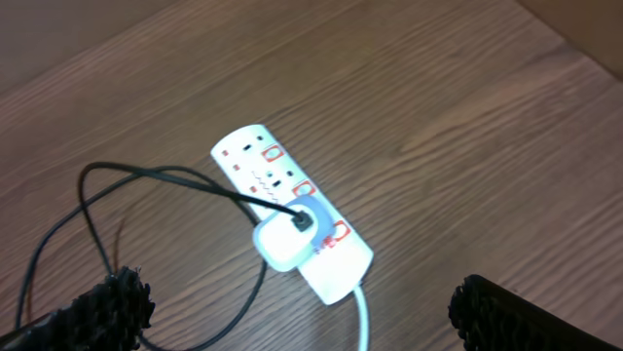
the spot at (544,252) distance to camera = 30.3 cm
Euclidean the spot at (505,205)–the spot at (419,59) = 19.9 cm
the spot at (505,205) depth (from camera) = 32.2 cm
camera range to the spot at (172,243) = 34.2 cm
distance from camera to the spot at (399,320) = 29.5 cm
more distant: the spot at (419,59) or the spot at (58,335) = The spot at (419,59)
